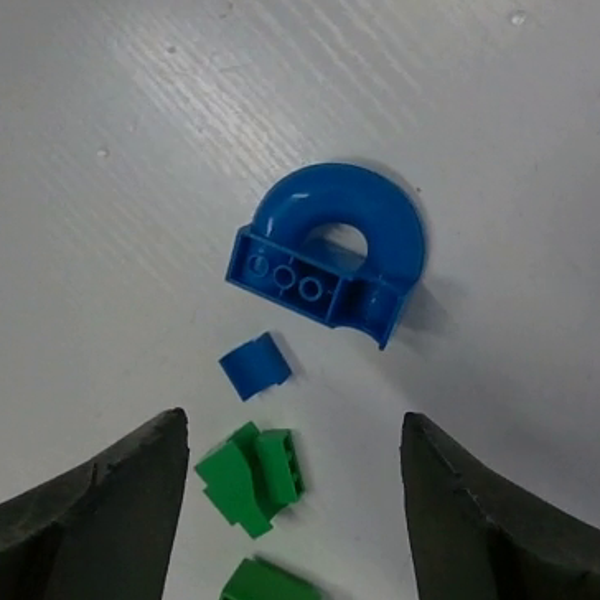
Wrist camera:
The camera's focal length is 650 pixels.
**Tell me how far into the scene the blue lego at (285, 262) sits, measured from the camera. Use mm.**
173 mm

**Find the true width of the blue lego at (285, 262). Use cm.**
4.7 cm

